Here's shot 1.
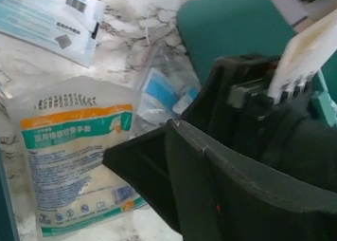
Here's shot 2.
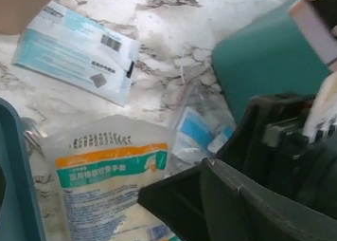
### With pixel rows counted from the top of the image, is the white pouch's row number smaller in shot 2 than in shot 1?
No

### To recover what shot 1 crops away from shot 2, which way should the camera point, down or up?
Up

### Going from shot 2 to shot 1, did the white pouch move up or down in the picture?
Up

